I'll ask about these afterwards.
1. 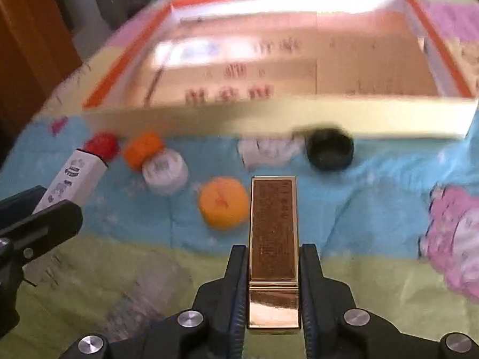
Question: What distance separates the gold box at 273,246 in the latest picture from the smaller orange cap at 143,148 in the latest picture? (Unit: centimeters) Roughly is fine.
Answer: It's about 13 centimeters.

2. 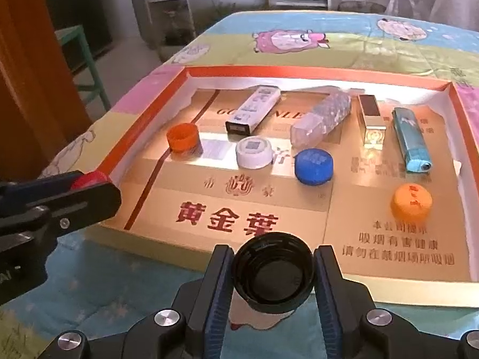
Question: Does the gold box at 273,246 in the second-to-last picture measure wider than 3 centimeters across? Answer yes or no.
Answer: No.

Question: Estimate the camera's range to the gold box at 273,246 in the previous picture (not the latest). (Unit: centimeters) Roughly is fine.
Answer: The gold box at 273,246 in the previous picture (not the latest) sits about 11 centimeters away.

